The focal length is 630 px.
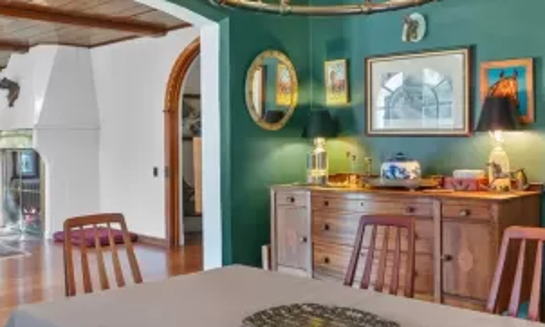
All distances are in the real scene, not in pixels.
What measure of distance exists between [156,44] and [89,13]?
1291 millimetres

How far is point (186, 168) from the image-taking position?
846 cm

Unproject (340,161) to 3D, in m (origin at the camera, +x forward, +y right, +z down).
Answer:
(4.56, 0.49, -0.02)

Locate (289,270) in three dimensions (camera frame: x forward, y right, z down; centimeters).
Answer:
(413, 11, 69)

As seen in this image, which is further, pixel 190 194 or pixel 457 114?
pixel 190 194

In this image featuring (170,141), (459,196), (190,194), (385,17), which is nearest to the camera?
(459,196)

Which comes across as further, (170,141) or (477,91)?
(170,141)

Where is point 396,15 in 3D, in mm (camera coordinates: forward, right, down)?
(4129, 820, -984)

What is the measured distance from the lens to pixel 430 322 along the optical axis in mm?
1814

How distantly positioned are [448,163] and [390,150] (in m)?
0.45

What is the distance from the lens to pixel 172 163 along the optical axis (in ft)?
23.4

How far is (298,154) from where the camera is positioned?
4.60m

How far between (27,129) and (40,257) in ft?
6.72

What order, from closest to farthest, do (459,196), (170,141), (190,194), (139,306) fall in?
(139,306), (459,196), (170,141), (190,194)

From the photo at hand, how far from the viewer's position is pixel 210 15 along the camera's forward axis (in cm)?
411

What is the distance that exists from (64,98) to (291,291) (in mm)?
6455

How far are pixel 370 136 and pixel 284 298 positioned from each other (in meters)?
2.41

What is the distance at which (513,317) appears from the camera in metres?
2.01

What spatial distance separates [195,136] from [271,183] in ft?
13.3

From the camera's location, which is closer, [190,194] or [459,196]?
[459,196]

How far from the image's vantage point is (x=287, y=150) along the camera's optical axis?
453 centimetres

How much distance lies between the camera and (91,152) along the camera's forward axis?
8.19 m

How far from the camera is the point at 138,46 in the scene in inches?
297
